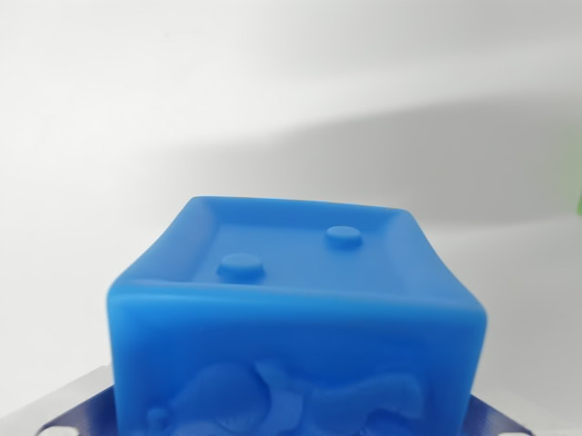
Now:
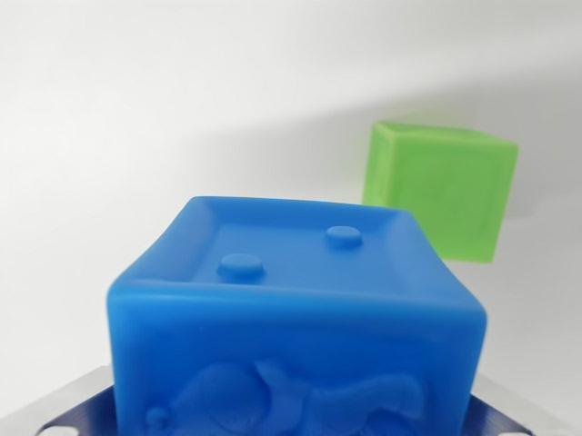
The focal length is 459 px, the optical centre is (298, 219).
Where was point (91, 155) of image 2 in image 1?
[291, 126]
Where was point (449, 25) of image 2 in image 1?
out of view
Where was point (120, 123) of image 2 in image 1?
[330, 92]
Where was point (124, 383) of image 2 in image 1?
on the gripper
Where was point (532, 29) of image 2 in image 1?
out of view
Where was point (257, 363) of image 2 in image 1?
moved
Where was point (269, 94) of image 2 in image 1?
[503, 65]
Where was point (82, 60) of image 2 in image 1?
[299, 17]
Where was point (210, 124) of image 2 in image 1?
[430, 97]
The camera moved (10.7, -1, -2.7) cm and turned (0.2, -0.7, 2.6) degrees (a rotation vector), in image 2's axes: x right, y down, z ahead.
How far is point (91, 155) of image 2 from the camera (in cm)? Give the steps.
Match in image 1: (291, 126)
Lens distortion: small
Corrected for the turn = (291, 126) rotated by (-0.2, 0.7, -2.6) degrees = (292, 128)
Disparity in x = 292 - 91 = 201 px
Pixels from centre = 292 - 298 = -6 px
Depth = (focal length × move right - pixels from centre × move ahead) / disparity = (459 × 10.7 - (-6) × (-2.7)) / 201 = (4911.3 - 16.2) / 201 = 4895.1 / 201 = 24.4 cm
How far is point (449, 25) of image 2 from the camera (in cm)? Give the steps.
Match in image 1: out of view, so can't triangulate
Depth ≈ 22.8 cm
